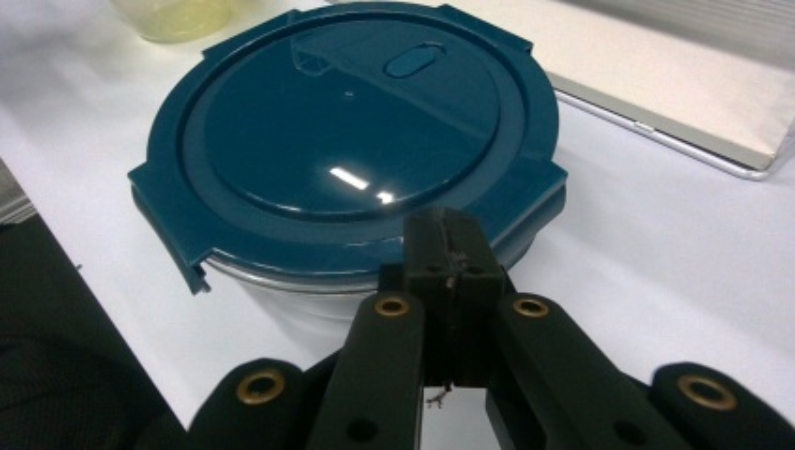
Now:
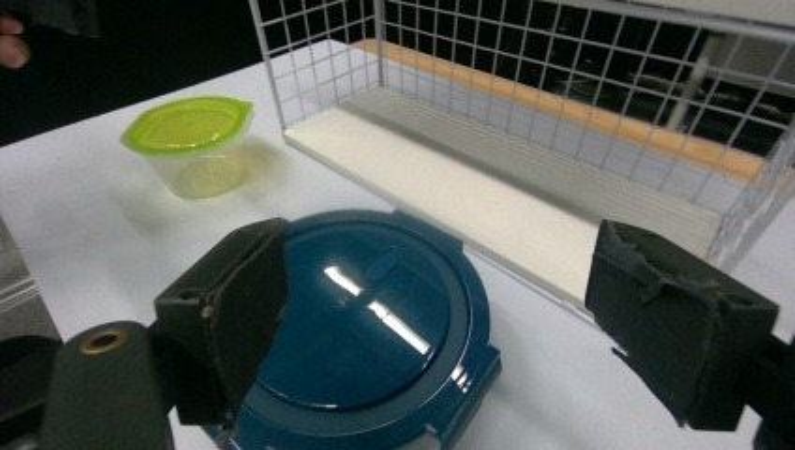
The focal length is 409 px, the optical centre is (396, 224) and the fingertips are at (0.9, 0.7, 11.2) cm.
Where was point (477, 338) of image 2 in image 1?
[536, 152]
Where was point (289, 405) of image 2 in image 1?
[268, 213]
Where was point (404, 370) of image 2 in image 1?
[444, 167]
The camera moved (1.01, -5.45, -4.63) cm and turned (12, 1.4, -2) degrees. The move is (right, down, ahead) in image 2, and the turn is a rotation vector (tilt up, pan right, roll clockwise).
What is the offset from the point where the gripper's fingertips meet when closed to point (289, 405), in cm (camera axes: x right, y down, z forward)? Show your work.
Match in image 1: (268, 213)
Lens distortion: small
Without the rotation = (268, 213) rotated by (-12, -1.4, 2) degrees = (254, 295)
Disparity in y = 295 − 405 = -110 px
Pixels from centre = 295 − 224 = 71 px
Depth = (focal length × move down − pixels from centre × move ahead) ÷ disparity = (409 × (-5.45) − 71 × (-4.63)) ÷ (-110) = (-2229.05 − (-328.73)) ÷ (-110) = -1900.32 ÷ (-110) = 17.3 cm
Right of the camera = (x − centre x) × depth ÷ focal length = (289 − 396) × 17.3 ÷ 409 = -4.5 cm
Down from the camera = (y − centre y) × depth ÷ focal length = (405 − 224) × 17.3 ÷ 409 = 7.7 cm
From the fingertips = (right, down, depth) − fingertips = (-4.5, 7.7, 17.3) − (0.9, 0.7, 11.2) = (-5.4, 7.0, 6.1) cm
Between the fingers? no
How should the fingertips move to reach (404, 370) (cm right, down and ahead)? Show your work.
Match in image 1: (444, 167)
Lens distortion: small
Without the rotation = (444, 167) rotated by (-12, -1.4, 2) degrees = (434, 255)
Disparity in y = 255 − 370 = -115 px
Pixels from centre = 255 − 224 = 31 px
Depth = (focal length × move down − pixels from centre × move ahead) ÷ disparity = (409 × (-5.45) − 31 × (-4.63)) ÷ (-115) = (-2229.05 − (-143.53)) ÷ (-115) = -2085.52 ÷ (-115) = 18.1 cm
Right of the camera = (x − centre x) × depth ÷ focal length = (404 − 396) × 18.1 ÷ 409 = 0.4 cm
Down from the camera = (y − centre y) × depth ÷ focal length = (370 − 224) × 18.1 ÷ 409 = 6.5 cm
From the fingertips = (right, down, depth) − fingertips = (0.4, 6.5, 18.1) − (0.9, 0.7, 11.2) = (-0.5, 5.8, 6.9) cm
Between the fingers? no
